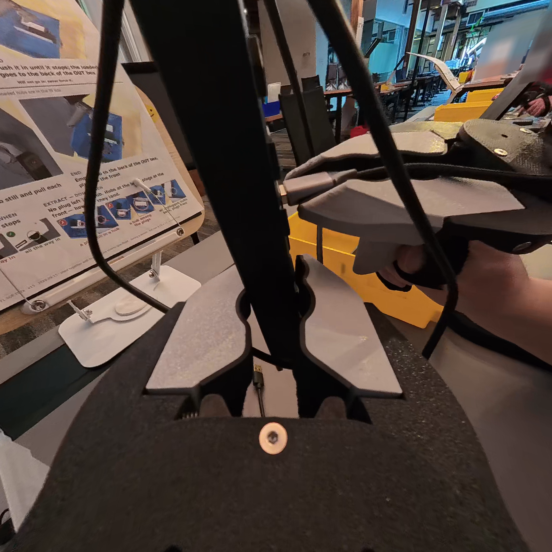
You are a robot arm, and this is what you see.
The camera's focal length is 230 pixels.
**Question:** Can you tell how far the yellow bin at [340, 283] is from the camera in inches?
**Answer:** approx. 4.2 in

**Question:** Can you tell how far the long black USB hub at [215, 149] is from the camera in inches?
**Answer:** approx. 2.4 in

**Question:** Can you tell how far the USB plug at [310, 183] is from the camera in inches?
**Answer:** approx. 4.0 in

**Question:** Can you tell how far the wooden stand at [194, 223] is from the camera in inches?
**Answer:** approx. 16.0 in

